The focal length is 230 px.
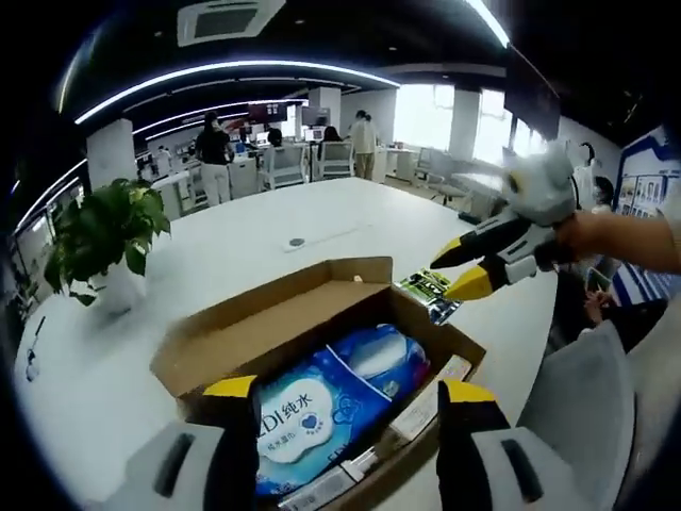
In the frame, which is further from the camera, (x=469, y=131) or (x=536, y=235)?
(x=469, y=131)

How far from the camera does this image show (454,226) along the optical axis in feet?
2.36

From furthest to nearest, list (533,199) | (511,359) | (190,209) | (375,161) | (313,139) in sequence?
(375,161) > (313,139) > (190,209) > (511,359) > (533,199)

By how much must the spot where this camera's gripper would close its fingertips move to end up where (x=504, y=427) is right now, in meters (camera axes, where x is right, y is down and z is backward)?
(0.061, 0.007, 0.069)

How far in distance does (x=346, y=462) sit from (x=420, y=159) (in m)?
4.65

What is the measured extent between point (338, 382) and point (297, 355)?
0.05m

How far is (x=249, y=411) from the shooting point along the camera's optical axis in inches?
2.86

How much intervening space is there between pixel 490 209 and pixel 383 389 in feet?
3.71

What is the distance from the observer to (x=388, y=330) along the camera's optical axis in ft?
0.89

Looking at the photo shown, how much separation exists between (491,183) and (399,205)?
177.3cm

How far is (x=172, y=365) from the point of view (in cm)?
18.2

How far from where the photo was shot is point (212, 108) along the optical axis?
378.1 cm

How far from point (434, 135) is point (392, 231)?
449.4cm

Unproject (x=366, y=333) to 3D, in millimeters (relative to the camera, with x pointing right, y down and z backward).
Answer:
(18, 68, -264)

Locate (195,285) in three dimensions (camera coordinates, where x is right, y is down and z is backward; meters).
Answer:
(-0.345, 0.019, -0.410)

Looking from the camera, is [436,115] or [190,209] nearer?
[190,209]

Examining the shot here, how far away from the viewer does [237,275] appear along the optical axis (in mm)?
446

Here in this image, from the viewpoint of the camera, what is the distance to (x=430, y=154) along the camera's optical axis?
368.6cm

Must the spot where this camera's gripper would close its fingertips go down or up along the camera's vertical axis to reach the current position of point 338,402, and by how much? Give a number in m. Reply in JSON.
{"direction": "down", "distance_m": 0.076}

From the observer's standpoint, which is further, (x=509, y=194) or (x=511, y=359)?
(x=511, y=359)

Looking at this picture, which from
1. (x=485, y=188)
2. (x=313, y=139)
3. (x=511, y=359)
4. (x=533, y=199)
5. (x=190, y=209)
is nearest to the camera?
(x=533, y=199)

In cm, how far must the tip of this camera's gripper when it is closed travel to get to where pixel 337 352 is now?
12.0

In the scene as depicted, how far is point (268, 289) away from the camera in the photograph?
0.35 m

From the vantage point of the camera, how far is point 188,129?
3854 millimetres

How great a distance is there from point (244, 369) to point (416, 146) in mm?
5155

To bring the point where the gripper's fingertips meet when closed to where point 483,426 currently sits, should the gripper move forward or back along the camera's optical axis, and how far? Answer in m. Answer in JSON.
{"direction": "back", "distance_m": 0.063}

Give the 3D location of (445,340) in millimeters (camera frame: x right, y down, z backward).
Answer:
(115, 77, -250)
